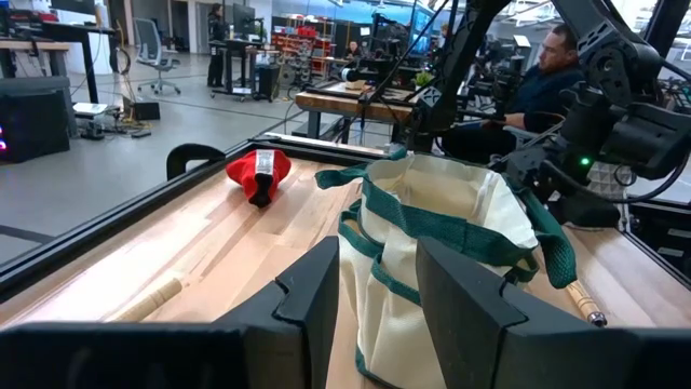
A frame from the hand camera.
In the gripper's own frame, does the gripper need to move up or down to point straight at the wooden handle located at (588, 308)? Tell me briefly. You'd move down.
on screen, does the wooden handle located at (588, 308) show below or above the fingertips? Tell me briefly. In the picture, the wooden handle located at (588, 308) is below the fingertips.
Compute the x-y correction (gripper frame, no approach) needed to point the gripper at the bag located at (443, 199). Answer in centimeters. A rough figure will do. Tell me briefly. Move 9 cm right and 7 cm down.
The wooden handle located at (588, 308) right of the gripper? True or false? true
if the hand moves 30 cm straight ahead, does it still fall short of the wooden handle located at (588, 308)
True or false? false
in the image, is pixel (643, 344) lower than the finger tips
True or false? True.
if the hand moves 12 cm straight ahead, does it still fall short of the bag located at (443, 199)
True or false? true
